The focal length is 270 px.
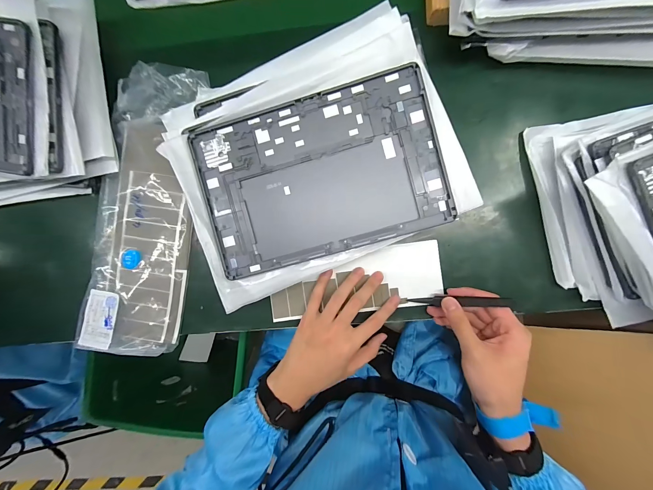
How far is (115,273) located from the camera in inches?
14.45

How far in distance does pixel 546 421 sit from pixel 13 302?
0.811 metres

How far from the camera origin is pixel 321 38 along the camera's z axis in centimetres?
28.9

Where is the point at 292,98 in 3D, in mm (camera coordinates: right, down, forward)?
(-35, -154, 289)

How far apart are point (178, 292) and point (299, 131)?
26.2 cm

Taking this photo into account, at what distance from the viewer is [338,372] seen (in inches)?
12.75

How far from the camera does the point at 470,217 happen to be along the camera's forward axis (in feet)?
1.130

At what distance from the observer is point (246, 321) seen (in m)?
0.357

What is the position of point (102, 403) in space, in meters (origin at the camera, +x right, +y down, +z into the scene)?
(-0.445, 0.315, 0.546)

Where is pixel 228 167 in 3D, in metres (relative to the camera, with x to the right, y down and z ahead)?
(-0.108, -0.086, 0.304)

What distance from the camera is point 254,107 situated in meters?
0.294

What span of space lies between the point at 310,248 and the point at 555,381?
1.191ft

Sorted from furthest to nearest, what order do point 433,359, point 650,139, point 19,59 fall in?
point 433,359, point 19,59, point 650,139

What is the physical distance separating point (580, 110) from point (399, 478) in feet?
1.528

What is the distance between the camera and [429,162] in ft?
0.942

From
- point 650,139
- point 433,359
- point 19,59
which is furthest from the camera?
point 433,359

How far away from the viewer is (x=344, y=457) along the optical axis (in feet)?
0.917

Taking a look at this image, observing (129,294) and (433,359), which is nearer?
(129,294)

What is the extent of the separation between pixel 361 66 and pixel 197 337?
2.743 feet

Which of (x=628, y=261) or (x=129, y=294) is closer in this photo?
(x=628, y=261)

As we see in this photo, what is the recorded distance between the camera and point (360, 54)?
284 millimetres

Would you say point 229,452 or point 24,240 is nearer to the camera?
point 229,452

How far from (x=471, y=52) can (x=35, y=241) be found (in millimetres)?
752
